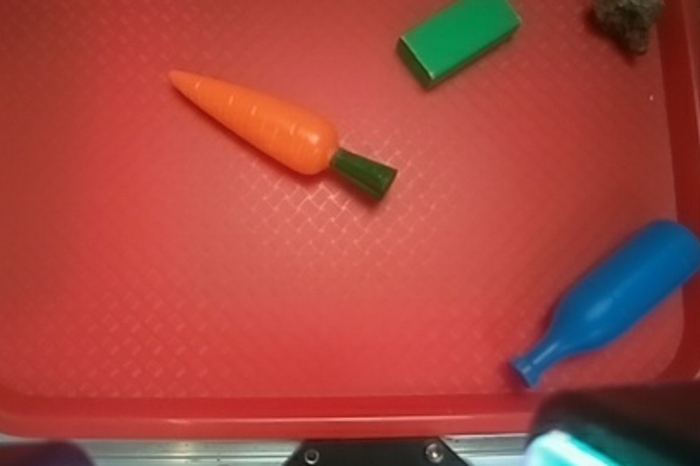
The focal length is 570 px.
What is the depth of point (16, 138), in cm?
30.0
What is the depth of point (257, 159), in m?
0.301
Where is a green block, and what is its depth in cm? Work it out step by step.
Location: (457, 35)
Edges: (410, 65), (509, 2)
Apparent size = √((509 - 410)² + (65 - 2)²) = 117 px
True size ≈ 6.4 cm
Distance = focal length · true size / apparent size = 570 · 6.4 / 117 = 31.2 cm
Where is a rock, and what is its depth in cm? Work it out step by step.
Location: (630, 12)
Edges: (593, 2), (655, 23)
Apparent size = √((655 - 593)² + (23 - 2)²) = 65 px
True size ≈ 3.4 cm
Distance = focal length · true size / apparent size = 570 · 3.4 / 65 = 29.8 cm
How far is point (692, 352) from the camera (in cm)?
28.7
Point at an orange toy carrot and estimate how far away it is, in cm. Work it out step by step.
Location: (276, 132)
Edges: (169, 74), (391, 185)
Apparent size = √((391 - 169)² + (185 - 74)²) = 248 px
True size ≈ 13.1 cm
Distance = focal length · true size / apparent size = 570 · 13.1 / 248 = 30.1 cm
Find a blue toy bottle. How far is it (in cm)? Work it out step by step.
Location: (612, 299)
Edges: (518, 375), (691, 233)
Apparent size = √((691 - 518)² + (375 - 233)²) = 224 px
True size ≈ 10.9 cm
Distance = focal length · true size / apparent size = 570 · 10.9 / 224 = 27.7 cm
